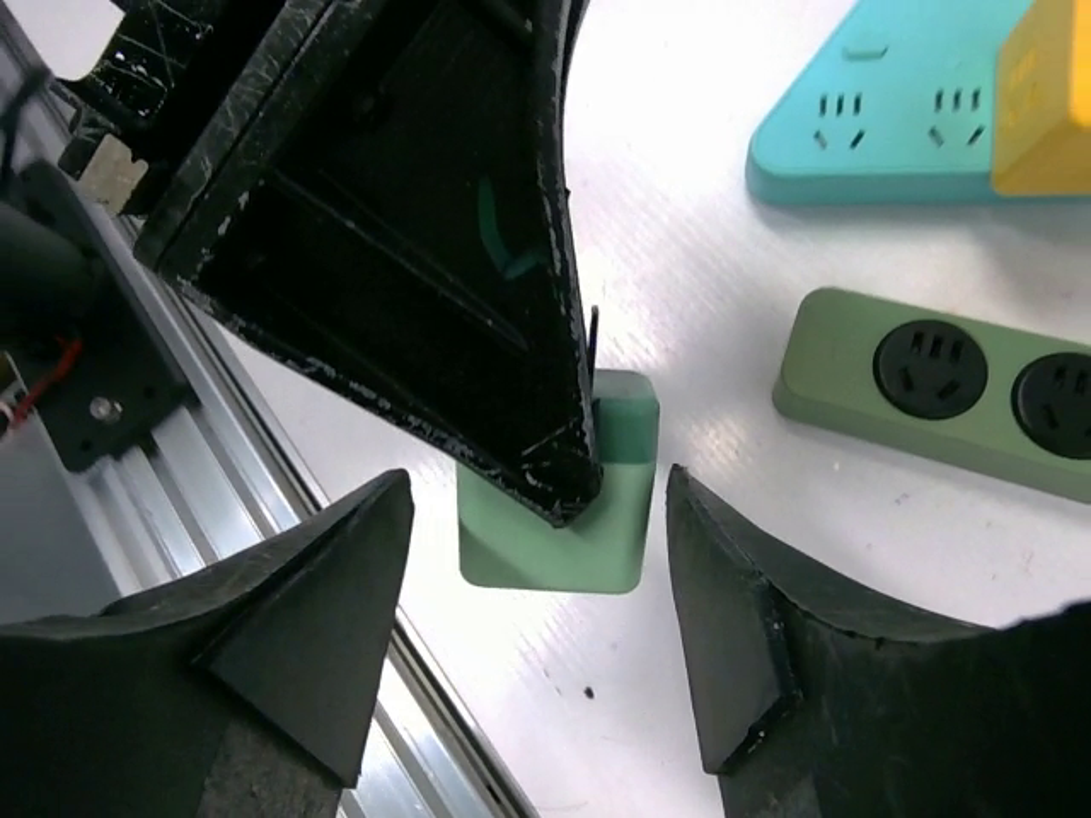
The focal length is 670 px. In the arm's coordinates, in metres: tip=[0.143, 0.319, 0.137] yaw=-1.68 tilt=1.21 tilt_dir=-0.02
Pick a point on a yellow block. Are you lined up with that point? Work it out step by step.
Yellow block: at (1050, 94)
Going straight down, the gripper lands at: (535, 488)
Gap right in the image: about 0.147 m
Gap up in the image: about 0.127 m
Image right, in the arm's axes = (cos(yaw), sin(yaw)) = (cos(-1.68), sin(-1.68)) = (-0.109, -0.994)
Image up, in the arm's axes = (-sin(yaw), cos(yaw)) = (0.994, -0.109)
Move = gap right * image right + gap up * image up = 0.147 * (-0.109, -0.994) + 0.127 * (0.994, -0.109) = (0.110, -0.160) m
Target = tip + move = (0.143, 0.319) + (0.110, -0.160) = (0.253, 0.159) m
Length of the move = sqrt(0.110^2 + (-0.160)^2) = 0.194 m
Lined up (within 0.02 m)? 0.194 >= 0.02, so no
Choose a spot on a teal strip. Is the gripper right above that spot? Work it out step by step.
Teal strip: at (870, 137)
Going straight down, the gripper lands at: (535, 488)
Gap right in the image: about 0.106 m
Gap up in the image: about 0.152 m
Image right, in the arm's axes = (cos(yaw), sin(yaw)) = (cos(-1.68), sin(-1.68)) = (-0.109, -0.994)
Image up, in the arm's axes = (-sin(yaw), cos(yaw)) = (0.994, -0.109)
Move = gap right * image right + gap up * image up = 0.106 * (-0.109, -0.994) + 0.152 * (0.994, -0.109) = (0.140, -0.122) m
Target = tip + move = (0.143, 0.319) + (0.140, -0.122) = (0.283, 0.197) m
Length of the move = sqrt(0.140^2 + (-0.122)^2) = 0.186 m
Lined up (within 0.02 m)? 0.186 >= 0.02, so no
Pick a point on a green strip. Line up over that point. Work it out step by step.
Green strip: at (929, 384)
Going straight down, the gripper lands at: (535, 488)
Gap right in the image: about 0.112 m
Gap up in the image: about 0.051 m
Image right, in the arm's axes = (cos(yaw), sin(yaw)) = (cos(-1.68), sin(-1.68)) = (-0.109, -0.994)
Image up, in the arm's axes = (-sin(yaw), cos(yaw)) = (0.994, -0.109)
Move = gap right * image right + gap up * image up = 0.112 * (-0.109, -0.994) + 0.051 * (0.994, -0.109) = (0.038, -0.117) m
Target = tip + move = (0.143, 0.319) + (0.038, -0.117) = (0.181, 0.202) m
Length of the move = sqrt(0.038^2 + (-0.117)^2) = 0.123 m
Lined up to begin with (within 0.02 m)? 0.123 >= 0.02, so no
